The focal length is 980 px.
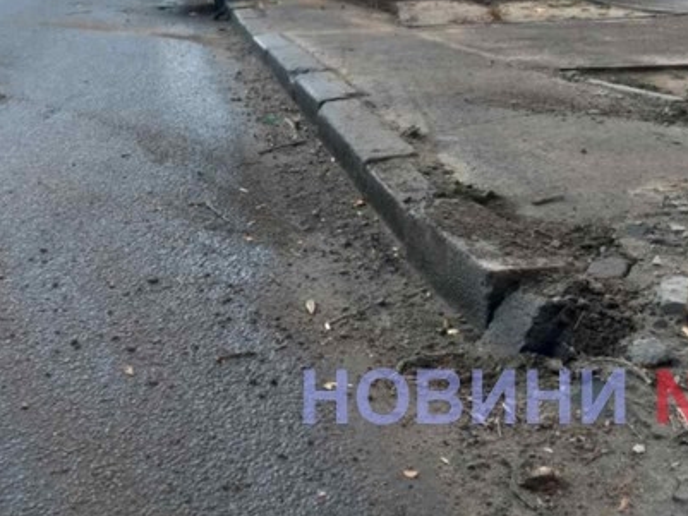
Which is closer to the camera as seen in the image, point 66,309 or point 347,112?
point 66,309

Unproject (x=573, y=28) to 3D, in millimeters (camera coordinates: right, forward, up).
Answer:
(2041, 8695, 2047)

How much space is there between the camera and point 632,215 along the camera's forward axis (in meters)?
3.59

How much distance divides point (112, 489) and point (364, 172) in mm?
2292

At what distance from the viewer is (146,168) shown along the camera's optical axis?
4718mm

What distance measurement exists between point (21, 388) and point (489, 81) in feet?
13.7

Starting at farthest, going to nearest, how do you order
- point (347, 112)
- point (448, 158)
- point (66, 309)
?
point (347, 112) → point (448, 158) → point (66, 309)

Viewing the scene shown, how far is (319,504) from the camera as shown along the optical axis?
87.3 inches

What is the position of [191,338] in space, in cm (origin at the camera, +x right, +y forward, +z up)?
(-46, 297, -24)

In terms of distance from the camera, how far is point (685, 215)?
358cm

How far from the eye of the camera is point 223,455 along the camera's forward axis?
7.82 ft

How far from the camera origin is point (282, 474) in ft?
7.63

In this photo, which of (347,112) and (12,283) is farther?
(347,112)

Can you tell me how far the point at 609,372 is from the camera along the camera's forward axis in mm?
2691

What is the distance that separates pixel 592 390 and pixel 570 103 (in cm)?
310

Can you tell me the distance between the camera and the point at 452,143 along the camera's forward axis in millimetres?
4587

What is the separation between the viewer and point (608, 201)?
3740mm

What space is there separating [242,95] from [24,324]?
3.85 m

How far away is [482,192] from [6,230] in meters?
1.86

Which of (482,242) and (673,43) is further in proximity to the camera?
(673,43)

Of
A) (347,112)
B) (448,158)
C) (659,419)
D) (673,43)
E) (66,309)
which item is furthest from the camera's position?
(673,43)

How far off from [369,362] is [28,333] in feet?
3.38

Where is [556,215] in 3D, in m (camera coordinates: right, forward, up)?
(0.76, 3.57, 0.16)
